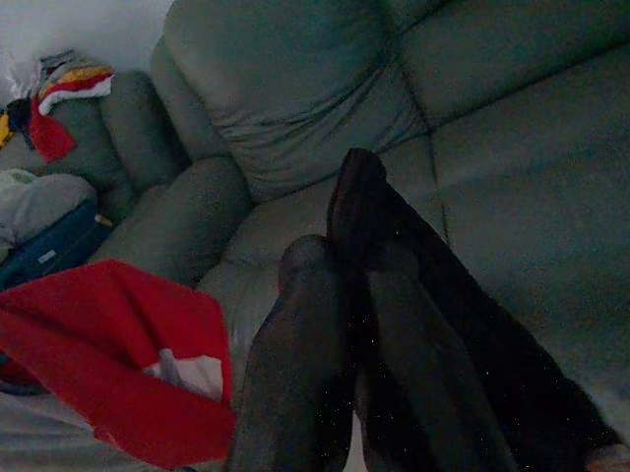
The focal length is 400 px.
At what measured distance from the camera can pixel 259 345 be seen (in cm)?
6.7

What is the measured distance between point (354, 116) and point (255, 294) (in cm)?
46.1

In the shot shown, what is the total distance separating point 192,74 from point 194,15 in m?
0.128

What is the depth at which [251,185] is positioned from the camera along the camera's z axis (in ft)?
3.364

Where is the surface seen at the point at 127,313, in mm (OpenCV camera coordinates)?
(-277, 111, 583)

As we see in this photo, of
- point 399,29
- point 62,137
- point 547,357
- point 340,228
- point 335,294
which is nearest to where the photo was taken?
point 335,294

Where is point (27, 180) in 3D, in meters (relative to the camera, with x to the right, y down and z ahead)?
(-0.800, -0.157, 1.097)

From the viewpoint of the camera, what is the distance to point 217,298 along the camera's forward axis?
0.768 m

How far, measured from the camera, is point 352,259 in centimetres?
9.2

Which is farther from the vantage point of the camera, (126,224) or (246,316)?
(126,224)

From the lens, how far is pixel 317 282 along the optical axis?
0.075 m

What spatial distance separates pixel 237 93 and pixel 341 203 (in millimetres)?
917

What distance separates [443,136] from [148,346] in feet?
2.227

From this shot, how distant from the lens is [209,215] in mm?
907

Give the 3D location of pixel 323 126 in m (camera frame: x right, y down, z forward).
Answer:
(0.014, -0.254, 0.919)

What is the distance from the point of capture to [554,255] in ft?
1.594

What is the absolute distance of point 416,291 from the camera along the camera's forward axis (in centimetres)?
7.6

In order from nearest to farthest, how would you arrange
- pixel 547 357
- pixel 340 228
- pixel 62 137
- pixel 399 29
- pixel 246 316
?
pixel 340 228, pixel 547 357, pixel 246 316, pixel 399 29, pixel 62 137

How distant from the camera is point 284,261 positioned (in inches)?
3.85

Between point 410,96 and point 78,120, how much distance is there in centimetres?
92.5

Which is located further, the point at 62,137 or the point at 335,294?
the point at 62,137

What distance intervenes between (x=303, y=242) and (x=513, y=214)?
0.519 metres

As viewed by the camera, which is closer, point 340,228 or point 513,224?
point 340,228
